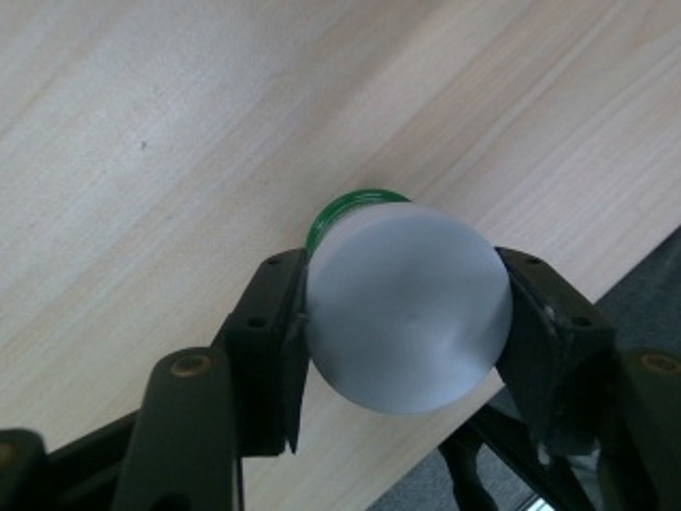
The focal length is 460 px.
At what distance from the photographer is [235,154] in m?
0.154

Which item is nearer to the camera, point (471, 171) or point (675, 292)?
point (471, 171)

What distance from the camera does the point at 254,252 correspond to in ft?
0.538

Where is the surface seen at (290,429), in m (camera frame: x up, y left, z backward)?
(-0.030, 0.009, -0.081)

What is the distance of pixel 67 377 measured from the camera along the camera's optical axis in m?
0.166

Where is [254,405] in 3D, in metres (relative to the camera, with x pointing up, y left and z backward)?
(-0.025, 0.014, -0.076)

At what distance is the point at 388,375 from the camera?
0.292 feet

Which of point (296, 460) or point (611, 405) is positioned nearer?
point (611, 405)

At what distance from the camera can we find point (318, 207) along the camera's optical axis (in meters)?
0.163

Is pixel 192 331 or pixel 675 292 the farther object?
pixel 675 292

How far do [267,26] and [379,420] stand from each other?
0.152 meters

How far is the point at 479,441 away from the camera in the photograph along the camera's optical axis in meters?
0.450

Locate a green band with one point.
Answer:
[360, 199]

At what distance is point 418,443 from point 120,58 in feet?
0.594

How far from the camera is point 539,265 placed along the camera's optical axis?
0.094 metres

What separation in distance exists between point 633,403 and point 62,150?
16.2cm

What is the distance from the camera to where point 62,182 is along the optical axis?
5.87 inches

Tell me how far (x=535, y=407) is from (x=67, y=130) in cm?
15.1
